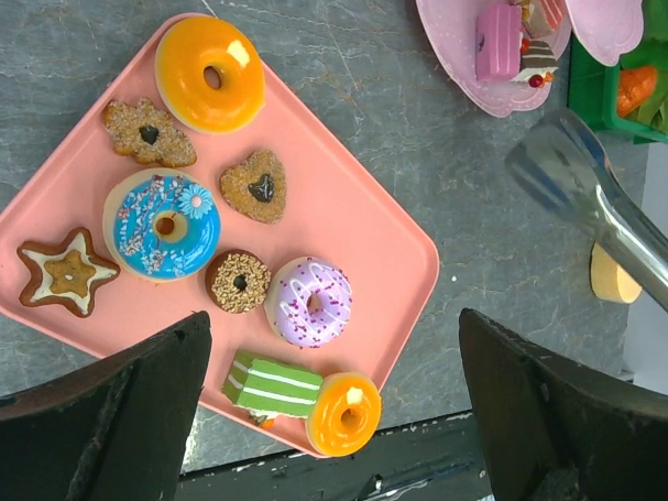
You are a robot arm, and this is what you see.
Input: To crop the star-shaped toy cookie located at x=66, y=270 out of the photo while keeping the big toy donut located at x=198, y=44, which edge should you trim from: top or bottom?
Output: bottom
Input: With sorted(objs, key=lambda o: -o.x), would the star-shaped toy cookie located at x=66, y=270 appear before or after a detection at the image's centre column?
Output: after
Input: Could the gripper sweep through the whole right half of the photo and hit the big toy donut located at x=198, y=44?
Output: no
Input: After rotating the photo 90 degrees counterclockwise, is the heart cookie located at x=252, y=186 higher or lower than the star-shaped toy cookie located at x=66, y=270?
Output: higher
